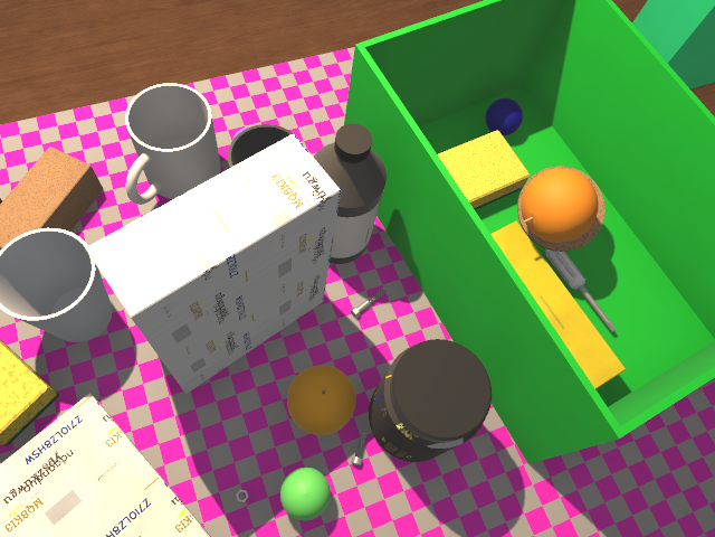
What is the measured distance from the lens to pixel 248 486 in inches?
21.00

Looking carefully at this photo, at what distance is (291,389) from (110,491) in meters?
0.174

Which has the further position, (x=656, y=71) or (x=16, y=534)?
(x=656, y=71)

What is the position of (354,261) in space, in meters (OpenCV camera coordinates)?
(-0.003, -0.008, 0.632)

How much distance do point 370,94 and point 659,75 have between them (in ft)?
0.901

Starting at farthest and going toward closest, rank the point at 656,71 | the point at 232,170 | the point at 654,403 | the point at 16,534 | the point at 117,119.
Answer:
the point at 117,119 → the point at 656,71 → the point at 16,534 → the point at 654,403 → the point at 232,170

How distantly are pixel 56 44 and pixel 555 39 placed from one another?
4.133 ft

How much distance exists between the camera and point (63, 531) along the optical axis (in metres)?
0.495

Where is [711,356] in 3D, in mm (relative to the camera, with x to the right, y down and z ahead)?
(305, 76, 519)

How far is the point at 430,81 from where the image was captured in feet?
2.073

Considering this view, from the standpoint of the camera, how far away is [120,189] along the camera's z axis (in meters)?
0.636

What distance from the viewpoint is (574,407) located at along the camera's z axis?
0.449 metres

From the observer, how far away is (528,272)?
0.608m

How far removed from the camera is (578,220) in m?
0.556

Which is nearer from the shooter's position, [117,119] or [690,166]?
[690,166]

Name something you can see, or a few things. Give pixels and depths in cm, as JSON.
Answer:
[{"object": "sponge", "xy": [485, 169], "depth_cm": 65.5}, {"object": "bottle", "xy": [356, 189], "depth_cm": 51.1}, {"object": "box", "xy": [49, 196], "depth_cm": 57.3}, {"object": "jar", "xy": [430, 401], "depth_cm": 45.6}]

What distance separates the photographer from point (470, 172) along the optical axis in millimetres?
651

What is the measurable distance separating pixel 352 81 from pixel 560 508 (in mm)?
441
